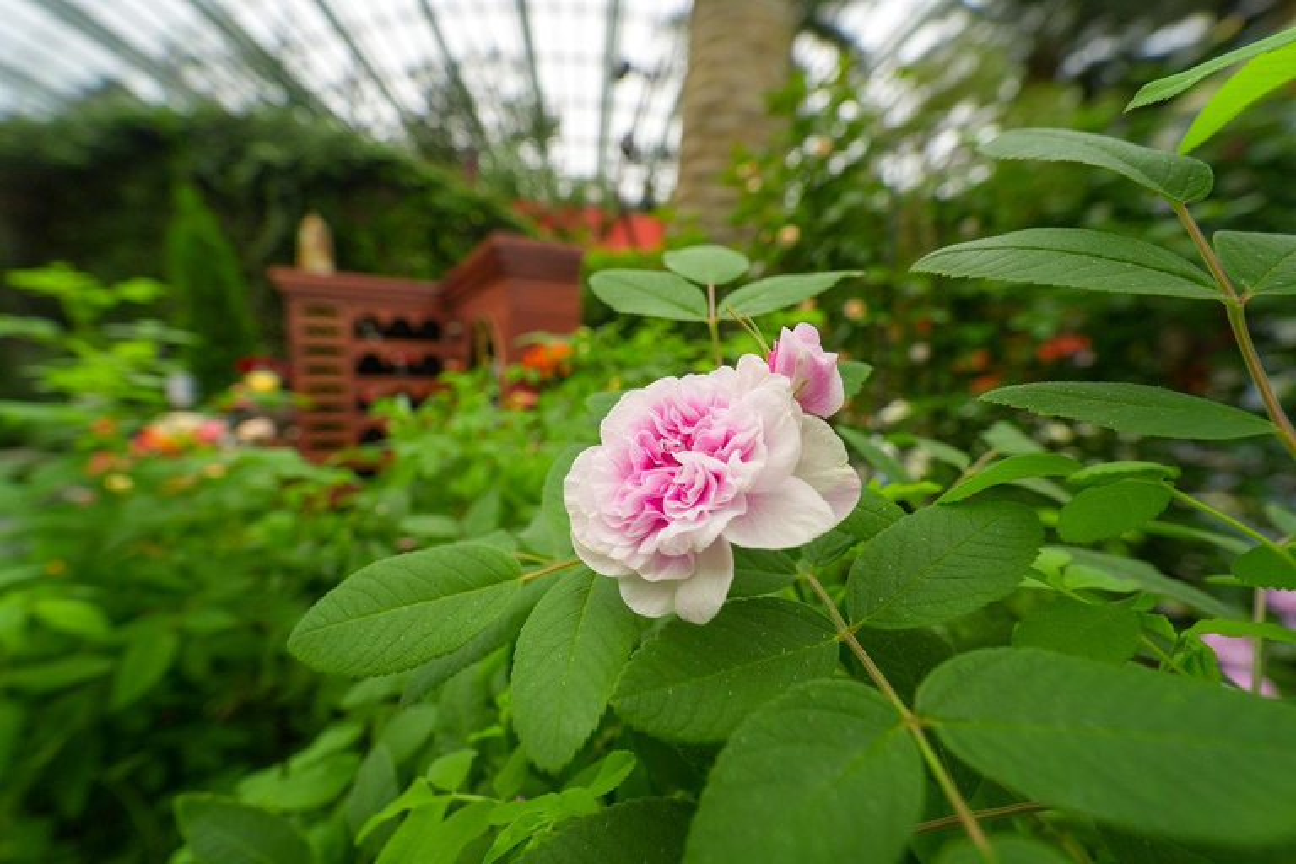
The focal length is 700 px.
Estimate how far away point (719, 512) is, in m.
0.121
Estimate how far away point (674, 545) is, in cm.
11.9
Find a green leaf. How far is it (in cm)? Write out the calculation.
Position in the image: (1075, 262)
Edge pixels: (913, 265), (1207, 275)
Apparent size = sqrt((1207 - 913)^2 + (275 - 265)^2) = 294 px
Physical size: about 5.6 cm
Distance from the camera = focal length * physical size / apparent size = 700 * 5.6 / 294 = 13.3 cm
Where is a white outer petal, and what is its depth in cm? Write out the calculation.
Position in the image: (583, 517)
Edge pixels: (576, 458), (598, 572)
Apparent size = sqrt((598 - 576)^2 + (572 - 458)^2) = 116 px
Physical size: about 2.2 cm
Distance from the camera = focal length * physical size / apparent size = 700 * 2.2 / 116 = 13.3 cm
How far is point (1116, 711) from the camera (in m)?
0.095
